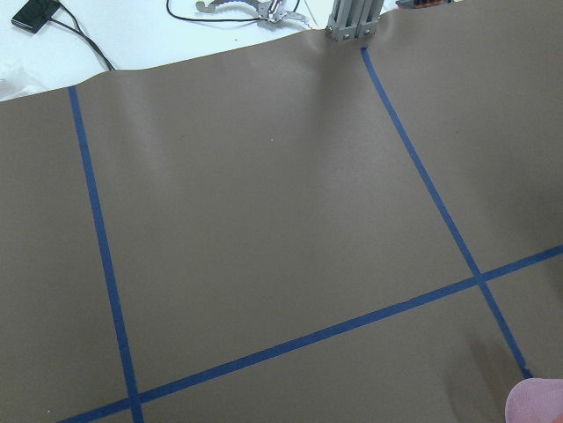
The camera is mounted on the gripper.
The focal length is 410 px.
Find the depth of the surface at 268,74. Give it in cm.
56.5 centimeters
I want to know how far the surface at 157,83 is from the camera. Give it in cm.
54.9 centimeters
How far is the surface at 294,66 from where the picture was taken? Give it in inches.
22.5 inches
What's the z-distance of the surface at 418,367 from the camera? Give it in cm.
43.8 centimeters
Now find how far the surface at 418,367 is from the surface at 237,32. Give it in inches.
23.9 inches
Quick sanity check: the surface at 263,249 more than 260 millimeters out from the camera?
yep
